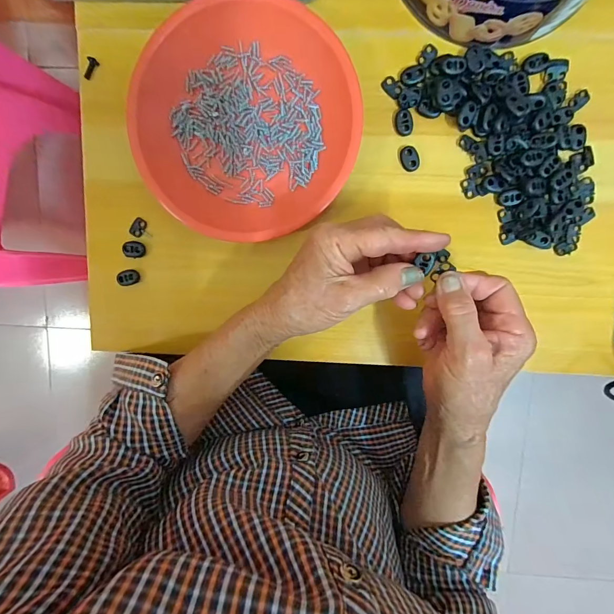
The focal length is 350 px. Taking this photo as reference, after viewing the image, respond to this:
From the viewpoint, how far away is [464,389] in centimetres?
25.0

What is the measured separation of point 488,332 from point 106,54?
40.1 cm

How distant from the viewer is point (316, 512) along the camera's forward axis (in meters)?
0.288

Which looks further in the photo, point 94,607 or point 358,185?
point 358,185

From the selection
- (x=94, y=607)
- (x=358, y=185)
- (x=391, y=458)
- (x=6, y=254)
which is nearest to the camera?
(x=94, y=607)

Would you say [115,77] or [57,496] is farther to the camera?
[115,77]

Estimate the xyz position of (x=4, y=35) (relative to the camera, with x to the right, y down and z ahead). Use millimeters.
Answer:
(-681, -611, 785)

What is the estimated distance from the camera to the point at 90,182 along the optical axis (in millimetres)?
327

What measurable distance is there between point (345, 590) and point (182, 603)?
0.080m

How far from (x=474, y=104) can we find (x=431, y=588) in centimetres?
42.7

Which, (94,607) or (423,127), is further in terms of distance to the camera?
(423,127)

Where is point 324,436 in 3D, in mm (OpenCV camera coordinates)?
(18, 137, 374)

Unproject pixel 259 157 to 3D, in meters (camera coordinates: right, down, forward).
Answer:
(-0.044, -0.136, 0.320)

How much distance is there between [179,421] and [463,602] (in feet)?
0.937

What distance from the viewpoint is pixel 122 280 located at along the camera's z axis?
33.7 cm

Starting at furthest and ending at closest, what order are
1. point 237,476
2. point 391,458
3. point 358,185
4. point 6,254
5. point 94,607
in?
point 6,254
point 391,458
point 358,185
point 237,476
point 94,607

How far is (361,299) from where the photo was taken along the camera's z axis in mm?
248

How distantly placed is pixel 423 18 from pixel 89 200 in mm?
339

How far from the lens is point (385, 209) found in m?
0.331

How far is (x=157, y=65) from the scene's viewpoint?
298 millimetres

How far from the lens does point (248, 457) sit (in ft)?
1.024

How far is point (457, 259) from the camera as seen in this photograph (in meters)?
0.336

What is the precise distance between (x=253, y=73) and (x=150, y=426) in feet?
1.042
